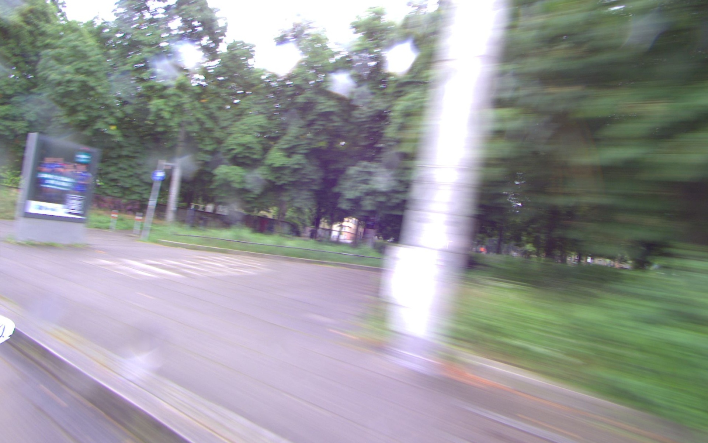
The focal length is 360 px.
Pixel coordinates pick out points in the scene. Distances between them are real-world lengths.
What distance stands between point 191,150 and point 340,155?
10.3 m

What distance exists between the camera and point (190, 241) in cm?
1339

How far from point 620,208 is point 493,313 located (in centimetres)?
250

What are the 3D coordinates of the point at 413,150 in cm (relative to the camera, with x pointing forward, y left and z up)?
(713, -113, 153)

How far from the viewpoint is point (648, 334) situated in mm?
3381

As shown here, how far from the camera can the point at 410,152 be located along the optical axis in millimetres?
7110

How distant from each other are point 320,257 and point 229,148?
12084mm

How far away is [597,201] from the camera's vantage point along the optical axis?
16.9ft

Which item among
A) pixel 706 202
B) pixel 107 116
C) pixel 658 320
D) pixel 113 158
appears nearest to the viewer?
pixel 658 320

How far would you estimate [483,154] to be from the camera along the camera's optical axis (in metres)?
5.31

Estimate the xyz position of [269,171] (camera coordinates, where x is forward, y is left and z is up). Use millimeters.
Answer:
(22347, 5323, 3528)

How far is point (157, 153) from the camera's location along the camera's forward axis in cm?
2332

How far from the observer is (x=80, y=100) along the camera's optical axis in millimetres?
19196

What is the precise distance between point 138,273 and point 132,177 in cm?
1816

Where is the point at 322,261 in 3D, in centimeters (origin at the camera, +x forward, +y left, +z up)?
(1336, 123, -108)

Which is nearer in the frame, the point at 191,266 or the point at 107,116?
the point at 191,266

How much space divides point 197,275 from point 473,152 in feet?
19.5

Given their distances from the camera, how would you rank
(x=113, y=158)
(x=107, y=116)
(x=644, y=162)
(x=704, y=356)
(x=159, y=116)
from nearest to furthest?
(x=704, y=356)
(x=644, y=162)
(x=107, y=116)
(x=113, y=158)
(x=159, y=116)

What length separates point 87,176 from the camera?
9.68 m

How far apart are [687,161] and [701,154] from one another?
23cm

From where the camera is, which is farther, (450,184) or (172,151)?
(172,151)

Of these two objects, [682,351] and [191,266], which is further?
[191,266]

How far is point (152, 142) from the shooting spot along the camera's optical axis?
23.6m
